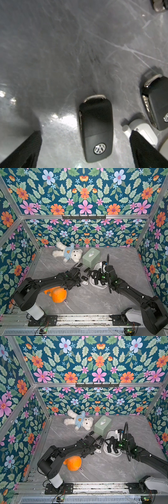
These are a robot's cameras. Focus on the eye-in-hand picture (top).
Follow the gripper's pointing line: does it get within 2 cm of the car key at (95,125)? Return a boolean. True
